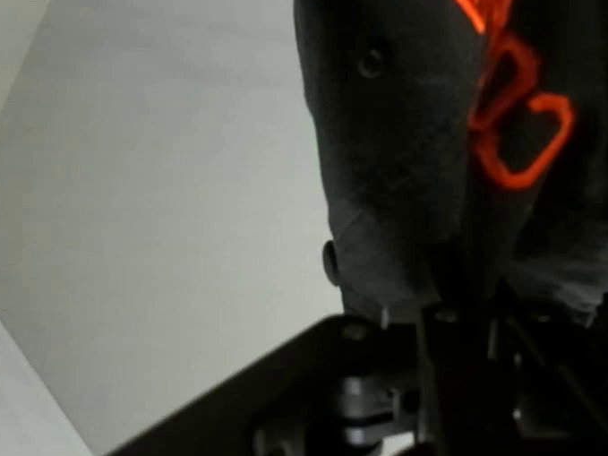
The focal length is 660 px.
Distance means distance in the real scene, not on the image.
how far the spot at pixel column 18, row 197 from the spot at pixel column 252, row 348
547 millimeters.
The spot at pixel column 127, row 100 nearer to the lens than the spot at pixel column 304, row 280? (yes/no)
No.
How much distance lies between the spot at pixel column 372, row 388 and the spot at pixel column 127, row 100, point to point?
970 millimeters.
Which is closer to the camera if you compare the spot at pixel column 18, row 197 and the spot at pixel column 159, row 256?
The spot at pixel column 159, row 256.
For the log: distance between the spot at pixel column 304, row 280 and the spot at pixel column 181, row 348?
217 millimeters.
